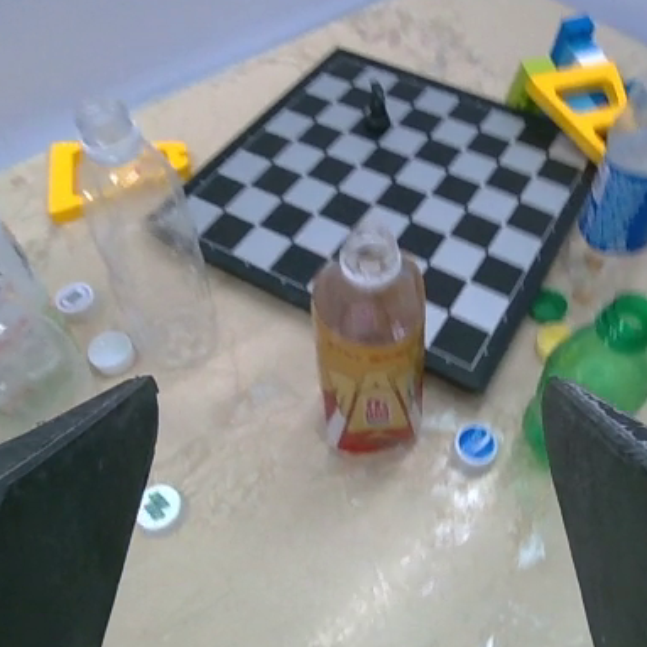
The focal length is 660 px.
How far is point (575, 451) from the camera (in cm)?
12.3
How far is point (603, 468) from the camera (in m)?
0.108
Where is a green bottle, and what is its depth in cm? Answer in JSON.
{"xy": [603, 358], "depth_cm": 35.2}
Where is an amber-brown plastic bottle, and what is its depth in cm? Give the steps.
Location: (367, 293)
Endpoints: (316, 337), (423, 337)
Apparent size = 423 - 316 = 107 px
Actual size ≈ 5.7 cm
Distance from the camera = focal length * actual size / apparent size = 660 * 5.7 / 107 = 35.2 cm
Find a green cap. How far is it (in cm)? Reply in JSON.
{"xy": [627, 325], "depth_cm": 34.0}
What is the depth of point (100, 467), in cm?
11.6
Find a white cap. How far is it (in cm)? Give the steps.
Location: (112, 355)
Endpoints: (111, 331), (111, 375)
Apparent size = 375 - 331 = 44 px
Actual size ≈ 3.3 cm
Distance from the camera = focal length * actual size / apparent size = 660 * 3.3 / 44 = 49.5 cm
